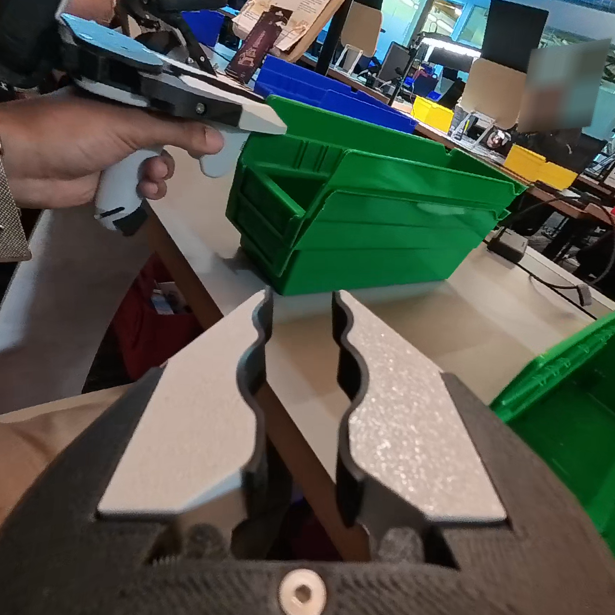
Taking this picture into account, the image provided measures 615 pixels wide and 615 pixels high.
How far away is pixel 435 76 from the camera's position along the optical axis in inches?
162.84

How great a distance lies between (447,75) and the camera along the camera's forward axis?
13.715 ft

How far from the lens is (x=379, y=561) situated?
2.16 inches

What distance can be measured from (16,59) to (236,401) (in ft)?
0.738

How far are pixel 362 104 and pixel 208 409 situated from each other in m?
0.791

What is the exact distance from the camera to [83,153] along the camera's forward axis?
237 mm

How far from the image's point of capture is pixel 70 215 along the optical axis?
57.4 cm

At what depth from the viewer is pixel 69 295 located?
655 millimetres

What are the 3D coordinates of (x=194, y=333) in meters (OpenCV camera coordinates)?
(-0.292, 0.068, 0.990)

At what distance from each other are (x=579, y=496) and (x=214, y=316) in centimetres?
29.0

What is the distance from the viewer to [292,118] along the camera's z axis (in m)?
0.326

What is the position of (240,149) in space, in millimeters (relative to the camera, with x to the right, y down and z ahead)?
(-54, -125, 317)

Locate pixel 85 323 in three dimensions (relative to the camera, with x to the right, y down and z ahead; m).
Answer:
(-0.422, 0.032, 0.733)

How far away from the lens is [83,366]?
788mm

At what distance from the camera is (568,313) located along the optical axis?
1.873ft
